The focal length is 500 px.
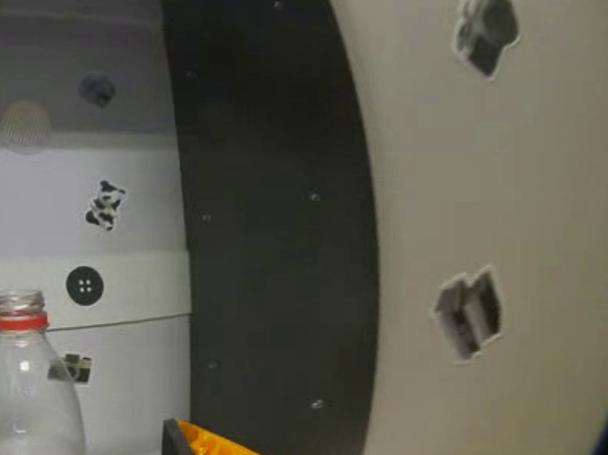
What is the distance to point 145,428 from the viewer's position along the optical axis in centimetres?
46.2

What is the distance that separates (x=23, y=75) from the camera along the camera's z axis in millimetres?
407

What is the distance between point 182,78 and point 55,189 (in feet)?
0.601

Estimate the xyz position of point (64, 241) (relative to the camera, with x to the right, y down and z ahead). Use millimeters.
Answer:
(-230, 17, 429)

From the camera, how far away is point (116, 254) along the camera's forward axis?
0.463m

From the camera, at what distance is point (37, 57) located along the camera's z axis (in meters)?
0.417

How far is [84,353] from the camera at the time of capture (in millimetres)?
432

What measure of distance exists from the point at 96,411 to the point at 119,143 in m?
0.323

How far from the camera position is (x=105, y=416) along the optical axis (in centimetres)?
43.9

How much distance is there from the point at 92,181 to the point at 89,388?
244 mm

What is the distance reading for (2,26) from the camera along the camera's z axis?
39.0 cm

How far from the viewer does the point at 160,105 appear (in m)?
0.501

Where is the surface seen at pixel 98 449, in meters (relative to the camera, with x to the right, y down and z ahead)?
(-0.185, 0.270, 0.427)

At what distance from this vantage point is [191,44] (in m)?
0.435

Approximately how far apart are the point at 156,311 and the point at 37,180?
0.198m

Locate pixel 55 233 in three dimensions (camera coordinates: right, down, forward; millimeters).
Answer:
(-238, 9, 424)
